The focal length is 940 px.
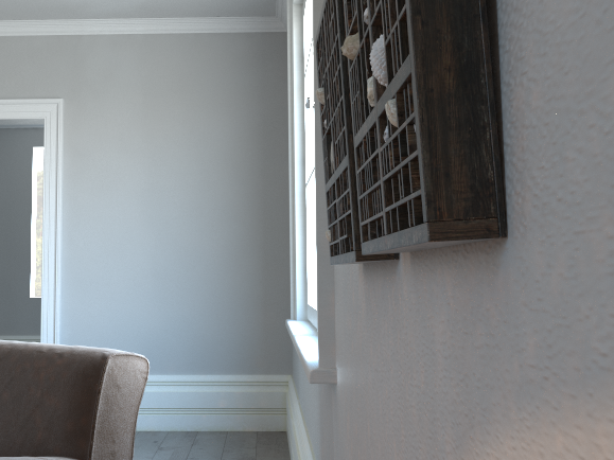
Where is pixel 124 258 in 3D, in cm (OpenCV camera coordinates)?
(-122, 19, 622)

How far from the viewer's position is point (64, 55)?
247 inches

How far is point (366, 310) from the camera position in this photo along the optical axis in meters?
1.66

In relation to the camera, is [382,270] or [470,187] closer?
[470,187]

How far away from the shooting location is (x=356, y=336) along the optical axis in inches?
72.3

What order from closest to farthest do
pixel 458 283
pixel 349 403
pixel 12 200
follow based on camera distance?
pixel 458 283 < pixel 349 403 < pixel 12 200

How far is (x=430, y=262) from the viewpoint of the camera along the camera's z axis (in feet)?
3.34

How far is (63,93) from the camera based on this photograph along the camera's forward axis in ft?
20.5

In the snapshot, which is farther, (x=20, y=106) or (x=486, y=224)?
(x=20, y=106)

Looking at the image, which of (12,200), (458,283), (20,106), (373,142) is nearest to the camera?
(458,283)

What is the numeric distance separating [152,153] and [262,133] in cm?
76

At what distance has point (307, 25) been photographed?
15.8 feet

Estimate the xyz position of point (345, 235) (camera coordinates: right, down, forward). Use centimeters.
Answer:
(5, 1, 137)

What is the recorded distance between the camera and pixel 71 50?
6.27 m

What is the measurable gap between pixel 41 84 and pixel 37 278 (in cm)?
670

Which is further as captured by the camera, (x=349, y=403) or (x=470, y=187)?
(x=349, y=403)

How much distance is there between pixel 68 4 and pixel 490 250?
5563mm

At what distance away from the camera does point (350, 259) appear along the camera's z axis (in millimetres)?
1309

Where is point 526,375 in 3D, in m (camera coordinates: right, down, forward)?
(0.15, 0.10, 0.66)

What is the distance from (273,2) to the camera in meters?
5.94

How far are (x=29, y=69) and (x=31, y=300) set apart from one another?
14.7 ft

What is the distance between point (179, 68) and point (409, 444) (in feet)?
17.6

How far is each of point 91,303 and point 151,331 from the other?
1.43 feet
